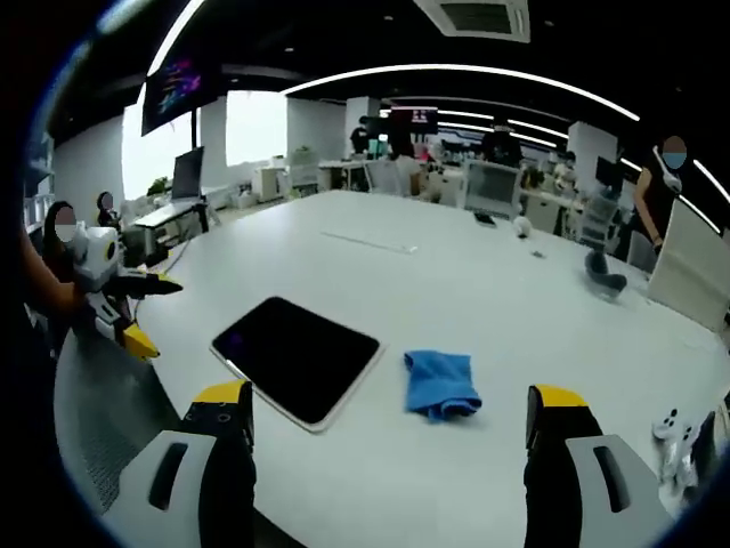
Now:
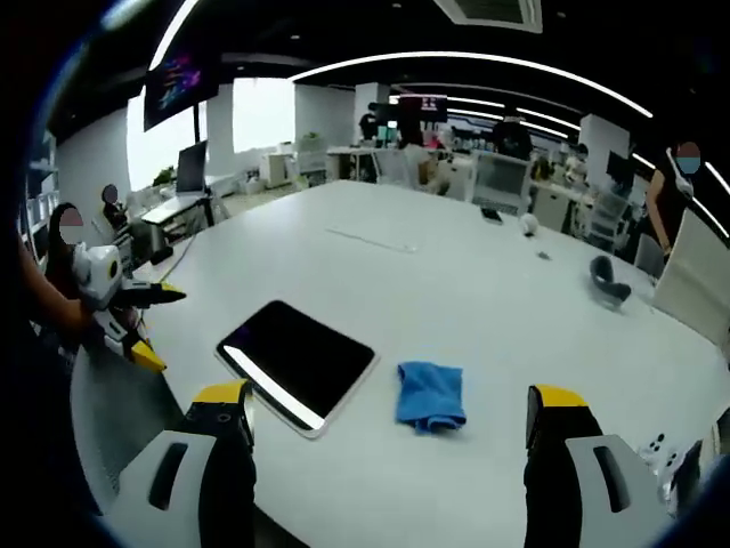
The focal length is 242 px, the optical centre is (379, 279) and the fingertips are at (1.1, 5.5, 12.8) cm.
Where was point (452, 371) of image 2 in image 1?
[460, 358]
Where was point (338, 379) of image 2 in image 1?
[342, 371]
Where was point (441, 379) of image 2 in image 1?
[451, 365]
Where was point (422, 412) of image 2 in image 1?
[434, 398]
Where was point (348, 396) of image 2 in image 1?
[354, 387]
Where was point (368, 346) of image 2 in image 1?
[372, 337]
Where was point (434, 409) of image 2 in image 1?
[447, 394]
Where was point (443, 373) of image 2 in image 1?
[452, 360]
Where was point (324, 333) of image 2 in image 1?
[325, 326]
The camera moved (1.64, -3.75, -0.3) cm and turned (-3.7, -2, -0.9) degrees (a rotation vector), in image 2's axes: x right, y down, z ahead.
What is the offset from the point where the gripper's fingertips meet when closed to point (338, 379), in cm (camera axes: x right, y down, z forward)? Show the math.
Match in image 1: (342, 371)
Lens distortion: too large to triangulate
Depth by eye ~ 30.1 cm
Right of the camera ~ -5.5 cm
Down from the camera ~ 13.5 cm
Offset = (right, down, depth) - fingertips = (-5.5, 13.5, 30.1) - (1.1, 5.5, 12.8) = (-6.6, 8.0, 17.3) cm
If I closed now, would that point be between the fingertips? no
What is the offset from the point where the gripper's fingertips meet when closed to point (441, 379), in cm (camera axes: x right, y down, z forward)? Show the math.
Match in image 1: (451, 365)
Lens distortion: too large to triangulate
Depth by eye ~ 28.6 cm
Right of the camera ~ 8.0 cm
Down from the camera ~ 13.0 cm
Offset = (right, down, depth) - fingertips = (8.0, 13.0, 28.6) - (1.1, 5.5, 12.8) = (6.9, 7.5, 15.8) cm
If I closed now, would that point be between the fingertips? no
